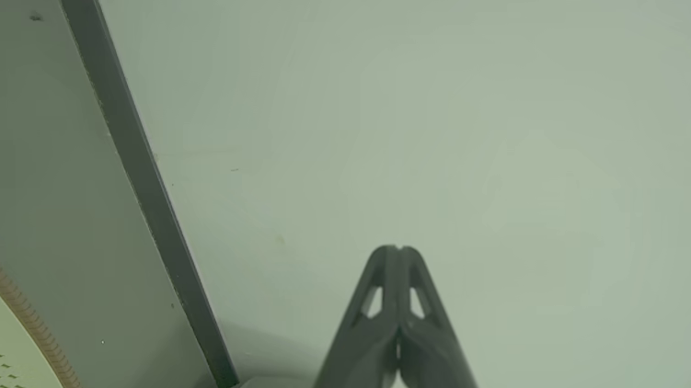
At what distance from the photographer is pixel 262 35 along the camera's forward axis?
0.583 m

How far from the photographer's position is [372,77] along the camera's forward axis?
1.882ft

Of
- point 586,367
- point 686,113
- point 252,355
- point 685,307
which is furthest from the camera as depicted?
point 252,355

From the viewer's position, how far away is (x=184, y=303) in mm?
787

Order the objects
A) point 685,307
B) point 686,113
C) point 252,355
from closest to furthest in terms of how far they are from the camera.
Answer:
point 686,113 < point 685,307 < point 252,355

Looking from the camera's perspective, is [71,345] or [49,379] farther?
[71,345]

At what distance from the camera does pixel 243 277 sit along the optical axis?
0.743 meters

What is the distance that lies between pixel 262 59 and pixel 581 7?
378mm

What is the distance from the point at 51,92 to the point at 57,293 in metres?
0.250

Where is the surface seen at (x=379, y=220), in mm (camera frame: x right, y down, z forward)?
(50, 38, 649)

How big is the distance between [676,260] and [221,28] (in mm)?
672

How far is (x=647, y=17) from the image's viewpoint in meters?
0.476

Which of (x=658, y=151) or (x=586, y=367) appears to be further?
(x=586, y=367)

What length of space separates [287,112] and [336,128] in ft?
0.220

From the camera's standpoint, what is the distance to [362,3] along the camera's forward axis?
54.3cm

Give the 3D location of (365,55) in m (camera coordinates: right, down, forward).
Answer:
(0.026, -0.167, 0.566)

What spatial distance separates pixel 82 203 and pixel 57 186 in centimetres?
4.2

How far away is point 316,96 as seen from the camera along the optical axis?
599 mm

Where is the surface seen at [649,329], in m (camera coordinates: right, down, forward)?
(0.459, 0.203, 0.615)

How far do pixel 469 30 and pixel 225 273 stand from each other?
51.4 centimetres

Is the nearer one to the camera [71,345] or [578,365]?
[71,345]

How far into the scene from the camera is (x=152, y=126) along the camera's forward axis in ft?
2.190

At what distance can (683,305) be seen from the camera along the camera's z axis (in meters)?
0.585
